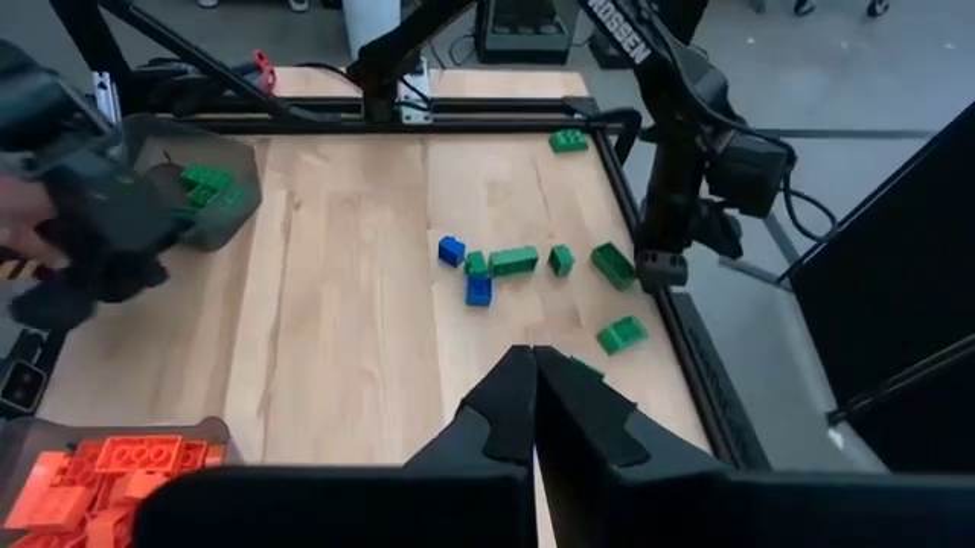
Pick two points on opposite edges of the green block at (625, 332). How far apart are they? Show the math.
Physical size ≈ 6.0 cm
Edges: (600, 345), (641, 324)
Size in the image = √((641 − 600)² + (345 − 324)²) = 46 px
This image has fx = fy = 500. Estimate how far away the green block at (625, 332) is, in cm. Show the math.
Distance from the camera = focal length × physical size / size in the image = 500 × 6.0 / 46 = 65.2 cm
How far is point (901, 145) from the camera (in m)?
2.552
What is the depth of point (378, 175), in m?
0.759
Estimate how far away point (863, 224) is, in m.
1.508
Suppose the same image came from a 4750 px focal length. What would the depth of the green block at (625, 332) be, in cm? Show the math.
Distance from the camera = focal length × physical size / size in the image = 4750 × 6.0 / 46 = 619.6 cm
